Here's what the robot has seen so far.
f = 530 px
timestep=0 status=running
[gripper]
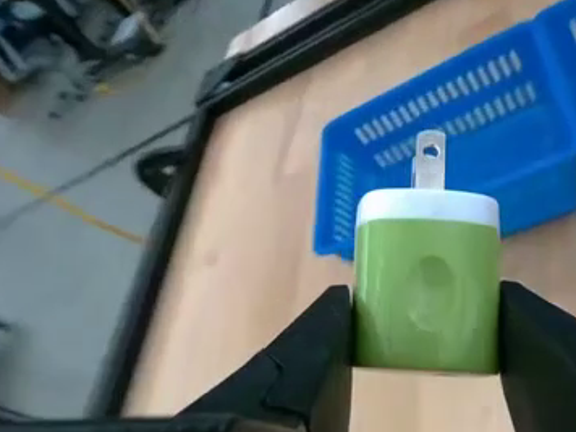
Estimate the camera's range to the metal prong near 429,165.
~0.106 m.

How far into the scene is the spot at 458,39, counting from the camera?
~0.415 m.

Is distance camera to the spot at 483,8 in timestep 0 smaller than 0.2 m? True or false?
False.

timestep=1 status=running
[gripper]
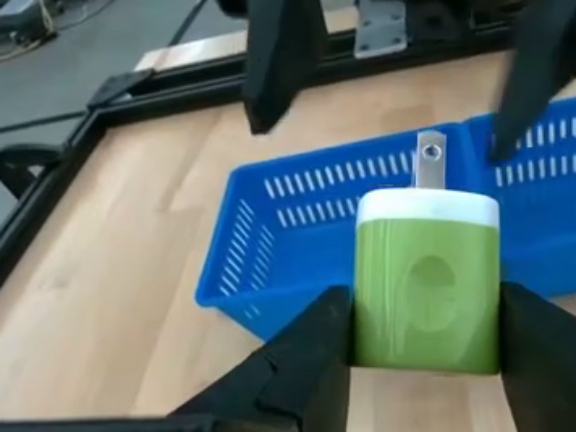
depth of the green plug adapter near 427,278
~0.091 m.

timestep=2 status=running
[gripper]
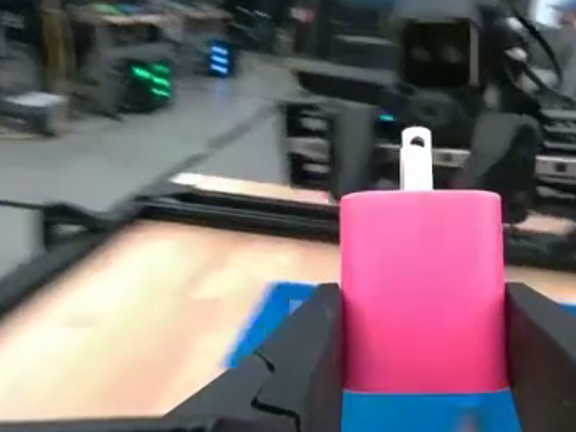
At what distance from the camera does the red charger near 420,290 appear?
~0.095 m.

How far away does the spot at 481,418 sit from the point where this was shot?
~0.325 m.

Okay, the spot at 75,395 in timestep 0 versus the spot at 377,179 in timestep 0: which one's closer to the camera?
The spot at 377,179 in timestep 0.

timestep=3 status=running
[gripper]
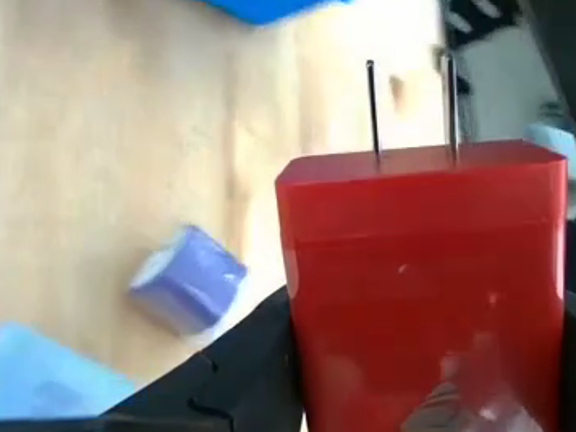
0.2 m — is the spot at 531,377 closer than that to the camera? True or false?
True.

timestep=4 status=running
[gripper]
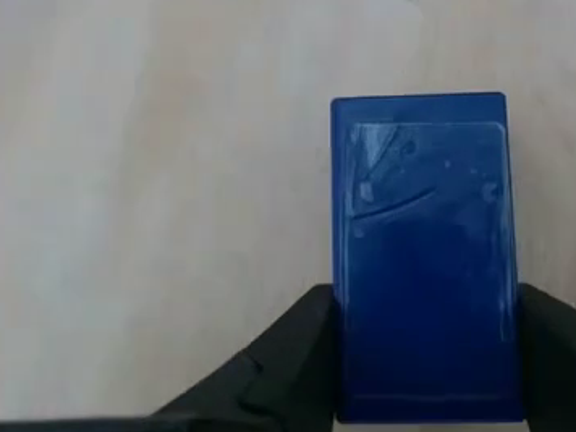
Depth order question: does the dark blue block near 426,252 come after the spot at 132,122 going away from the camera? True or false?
False.

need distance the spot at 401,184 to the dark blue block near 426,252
~0.013 m.

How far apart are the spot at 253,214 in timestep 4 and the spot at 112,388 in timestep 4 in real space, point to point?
~0.048 m.

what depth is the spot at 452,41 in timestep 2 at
~0.271 m.

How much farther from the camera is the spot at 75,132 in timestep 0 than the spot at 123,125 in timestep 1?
3.612 m.

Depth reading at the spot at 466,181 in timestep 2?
~0.230 m.

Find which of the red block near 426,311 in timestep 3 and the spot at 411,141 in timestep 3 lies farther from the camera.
The spot at 411,141 in timestep 3.

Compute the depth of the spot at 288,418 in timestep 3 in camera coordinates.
~0.086 m.

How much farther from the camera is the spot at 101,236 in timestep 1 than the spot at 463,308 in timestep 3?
0.364 m.

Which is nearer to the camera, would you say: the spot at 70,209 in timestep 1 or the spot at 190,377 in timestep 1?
The spot at 190,377 in timestep 1.

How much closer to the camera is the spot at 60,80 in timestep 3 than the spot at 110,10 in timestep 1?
3.728 m.

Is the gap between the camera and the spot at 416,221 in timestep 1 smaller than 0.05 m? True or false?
False.

